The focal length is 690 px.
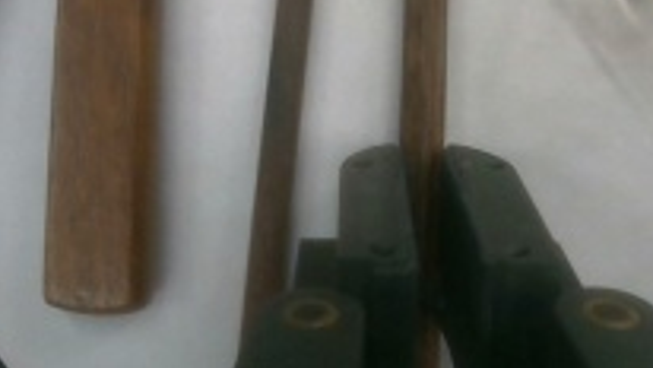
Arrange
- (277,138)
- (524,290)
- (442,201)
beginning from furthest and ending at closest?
1. (277,138)
2. (442,201)
3. (524,290)

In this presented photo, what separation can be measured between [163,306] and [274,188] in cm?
2.7

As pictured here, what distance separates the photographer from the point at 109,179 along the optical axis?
0.104 meters

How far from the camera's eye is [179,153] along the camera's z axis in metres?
0.113

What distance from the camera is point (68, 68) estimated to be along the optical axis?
0.336 ft

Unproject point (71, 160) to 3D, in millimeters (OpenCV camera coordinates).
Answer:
(-38, -4, 104)

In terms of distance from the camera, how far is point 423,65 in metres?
0.108

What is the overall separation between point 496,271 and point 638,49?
59mm

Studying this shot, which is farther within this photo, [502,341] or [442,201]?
[442,201]

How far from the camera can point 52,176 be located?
0.105 metres

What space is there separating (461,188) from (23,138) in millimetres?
73

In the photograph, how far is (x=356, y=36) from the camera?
0.362 ft

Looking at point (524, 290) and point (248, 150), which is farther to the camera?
point (248, 150)

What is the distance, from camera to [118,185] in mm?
104

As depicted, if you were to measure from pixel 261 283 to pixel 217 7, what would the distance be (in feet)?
0.148

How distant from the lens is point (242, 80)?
0.112 m

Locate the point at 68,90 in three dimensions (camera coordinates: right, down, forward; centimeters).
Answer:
(-3.8, -1.4, 10.3)

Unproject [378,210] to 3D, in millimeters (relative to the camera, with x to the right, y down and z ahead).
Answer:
(6, 3, 79)

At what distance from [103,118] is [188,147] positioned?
0.050ft

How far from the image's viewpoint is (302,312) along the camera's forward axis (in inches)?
2.69

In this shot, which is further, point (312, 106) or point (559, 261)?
point (312, 106)

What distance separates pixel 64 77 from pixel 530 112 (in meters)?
0.072

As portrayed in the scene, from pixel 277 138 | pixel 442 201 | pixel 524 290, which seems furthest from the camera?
pixel 277 138
